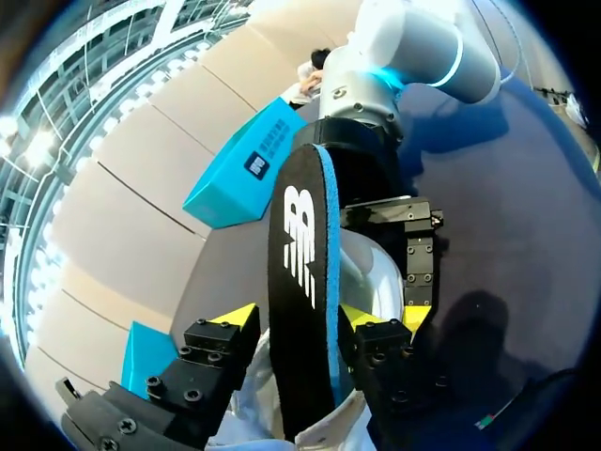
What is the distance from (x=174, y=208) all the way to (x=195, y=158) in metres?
0.547

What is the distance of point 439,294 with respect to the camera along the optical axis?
13.7 cm

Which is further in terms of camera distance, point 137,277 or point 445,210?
point 137,277

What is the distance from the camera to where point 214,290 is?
0.415m

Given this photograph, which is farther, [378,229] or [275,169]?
[275,169]

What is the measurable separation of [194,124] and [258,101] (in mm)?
859

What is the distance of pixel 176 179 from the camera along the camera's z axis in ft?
5.007

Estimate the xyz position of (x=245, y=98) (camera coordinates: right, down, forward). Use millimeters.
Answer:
(-654, -1617, 1979)

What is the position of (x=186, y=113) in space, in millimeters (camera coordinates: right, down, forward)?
(-1169, -1215, 1554)

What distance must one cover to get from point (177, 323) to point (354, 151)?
2.113 ft

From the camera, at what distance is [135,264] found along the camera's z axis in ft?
4.022

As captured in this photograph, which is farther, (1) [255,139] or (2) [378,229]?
(1) [255,139]

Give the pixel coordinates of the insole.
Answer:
(301, 244)

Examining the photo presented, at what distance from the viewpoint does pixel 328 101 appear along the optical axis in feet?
0.590

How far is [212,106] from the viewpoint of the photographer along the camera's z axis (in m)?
1.748

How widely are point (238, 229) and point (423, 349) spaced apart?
18.45 inches

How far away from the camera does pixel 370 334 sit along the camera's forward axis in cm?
7.0

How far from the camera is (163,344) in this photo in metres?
0.391
